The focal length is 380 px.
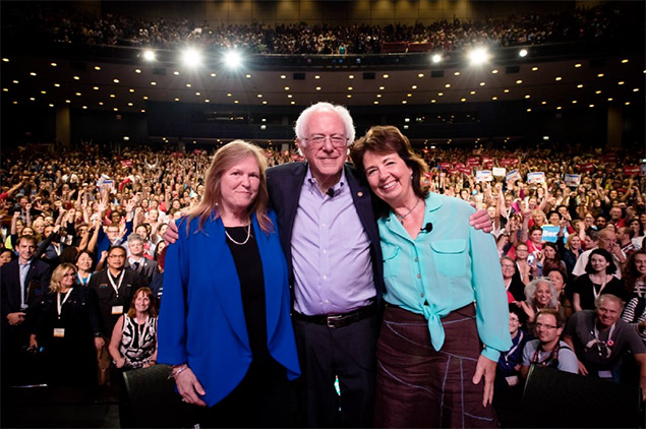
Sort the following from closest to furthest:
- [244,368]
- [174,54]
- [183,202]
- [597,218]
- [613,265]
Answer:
[244,368], [613,265], [597,218], [183,202], [174,54]

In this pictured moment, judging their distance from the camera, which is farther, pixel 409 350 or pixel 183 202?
pixel 183 202

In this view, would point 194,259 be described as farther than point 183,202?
No

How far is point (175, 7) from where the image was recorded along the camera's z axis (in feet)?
69.9

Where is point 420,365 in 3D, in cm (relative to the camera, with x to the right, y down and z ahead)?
(41, 63, 161)

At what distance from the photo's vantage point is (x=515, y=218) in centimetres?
578

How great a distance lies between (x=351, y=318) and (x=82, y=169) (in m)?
14.1

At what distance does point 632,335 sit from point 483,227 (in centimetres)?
256

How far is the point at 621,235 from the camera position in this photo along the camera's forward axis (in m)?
5.47

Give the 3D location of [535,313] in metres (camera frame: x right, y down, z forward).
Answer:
(2.00, 0.93, 3.62)

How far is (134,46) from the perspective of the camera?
15.5 metres

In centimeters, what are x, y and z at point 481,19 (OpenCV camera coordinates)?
(868, -1065, 2105)

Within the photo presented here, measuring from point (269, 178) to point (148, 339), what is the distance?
95.5 inches

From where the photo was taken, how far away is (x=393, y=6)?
20953mm

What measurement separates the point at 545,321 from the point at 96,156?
18.1 metres

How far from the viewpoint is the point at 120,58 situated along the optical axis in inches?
590

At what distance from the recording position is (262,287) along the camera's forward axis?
5.32 feet

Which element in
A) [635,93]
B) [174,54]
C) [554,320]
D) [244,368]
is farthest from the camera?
[635,93]

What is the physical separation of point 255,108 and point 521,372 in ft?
67.3

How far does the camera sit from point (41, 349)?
12.4 feet

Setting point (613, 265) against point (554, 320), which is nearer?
point (554, 320)

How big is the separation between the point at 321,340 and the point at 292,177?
78 centimetres

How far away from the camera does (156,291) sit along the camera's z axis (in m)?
3.97
